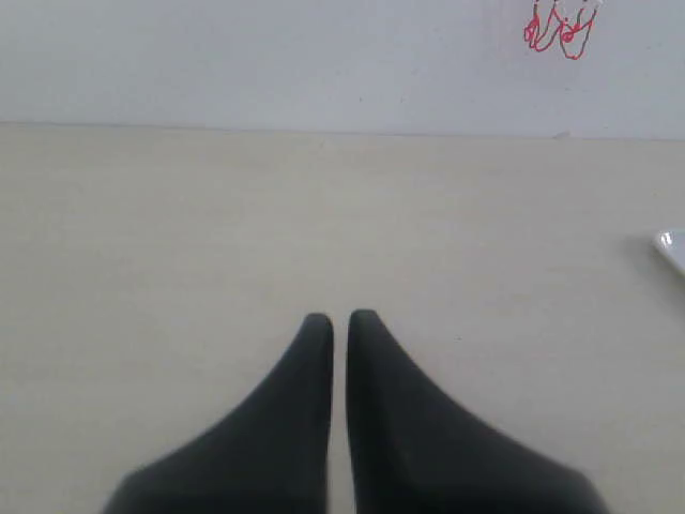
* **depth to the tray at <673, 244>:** 48.2 centimetres.
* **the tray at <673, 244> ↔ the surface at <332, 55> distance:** 41.2 centimetres.
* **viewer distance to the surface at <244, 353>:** 36.1 centimetres.
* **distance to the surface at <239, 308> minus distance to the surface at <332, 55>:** -23.5 centimetres.
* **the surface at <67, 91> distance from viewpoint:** 65.1 centimetres.
